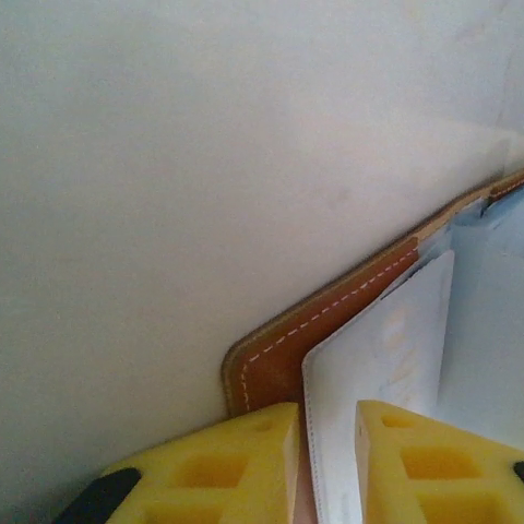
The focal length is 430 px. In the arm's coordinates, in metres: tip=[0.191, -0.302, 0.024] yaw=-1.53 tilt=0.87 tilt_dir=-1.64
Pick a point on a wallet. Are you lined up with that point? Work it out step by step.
Wallet: at (329, 317)
Where the gripper would land if lowered straight down: (324, 420)
Offset right in the image ≈ 0.006 m
Offset up in the image ≈ 0.024 m
Image right, in the arm's axes = (cos(yaw), sin(yaw)) = (cos(-1.53), sin(-1.53)) = (0.041, -0.999)
Image up, in the arm's axes = (-sin(yaw), cos(yaw)) = (0.999, 0.041)
Move = offset right × image right + offset up × image up = 0.006 × (0.041, -0.999) + 0.024 × (0.999, 0.041) = (0.024, -0.005) m
New position = tip + move = (0.191, -0.302) + (0.024, -0.005) = (0.215, -0.307) m
Distance to move = √(0.024² + (-0.005)²) = 0.025 m
Lined up (within 0.02 m)? 0.025 ≥ 0.02, so no
